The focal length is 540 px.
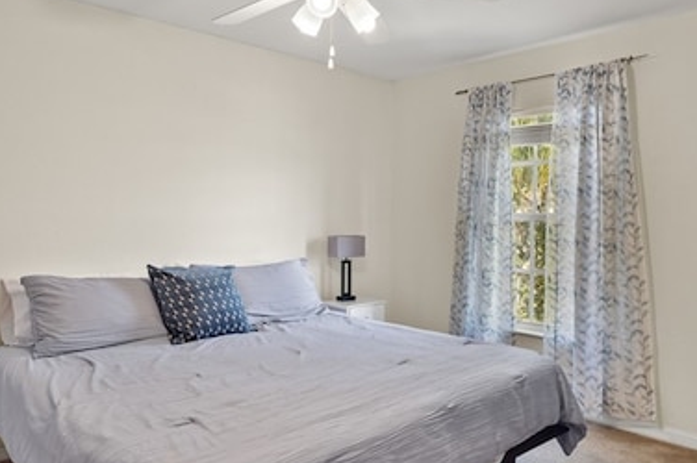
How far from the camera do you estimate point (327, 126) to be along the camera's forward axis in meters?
4.41

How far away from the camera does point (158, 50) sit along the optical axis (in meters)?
3.47

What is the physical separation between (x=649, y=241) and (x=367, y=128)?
2.43m

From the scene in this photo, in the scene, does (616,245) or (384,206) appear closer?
(616,245)

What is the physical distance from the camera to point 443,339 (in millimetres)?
2848

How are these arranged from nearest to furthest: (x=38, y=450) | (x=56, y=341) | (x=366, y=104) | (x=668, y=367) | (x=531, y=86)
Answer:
(x=38, y=450)
(x=56, y=341)
(x=668, y=367)
(x=531, y=86)
(x=366, y=104)

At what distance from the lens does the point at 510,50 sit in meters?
3.88

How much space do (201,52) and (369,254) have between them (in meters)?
2.11

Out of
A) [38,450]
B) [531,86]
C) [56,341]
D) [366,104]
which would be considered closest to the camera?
[38,450]

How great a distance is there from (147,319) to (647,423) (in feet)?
9.80

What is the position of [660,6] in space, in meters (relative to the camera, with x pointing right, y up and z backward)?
(1.79, 1.29, -2.97)

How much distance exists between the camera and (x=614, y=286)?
3.28 m

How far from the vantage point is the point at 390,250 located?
4.85 m

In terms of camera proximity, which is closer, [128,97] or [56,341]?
[56,341]

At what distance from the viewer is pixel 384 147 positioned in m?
4.80

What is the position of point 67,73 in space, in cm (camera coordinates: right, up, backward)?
(-160, 91, -315)

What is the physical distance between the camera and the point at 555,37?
3.55 meters

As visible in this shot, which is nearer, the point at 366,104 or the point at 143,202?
the point at 143,202

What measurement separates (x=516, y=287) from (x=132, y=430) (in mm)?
3012

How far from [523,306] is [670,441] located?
1.26 meters

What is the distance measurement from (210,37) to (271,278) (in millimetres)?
1695

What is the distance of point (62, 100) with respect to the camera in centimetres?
313

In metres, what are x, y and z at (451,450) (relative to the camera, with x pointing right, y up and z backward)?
(0.37, -0.79, -1.94)
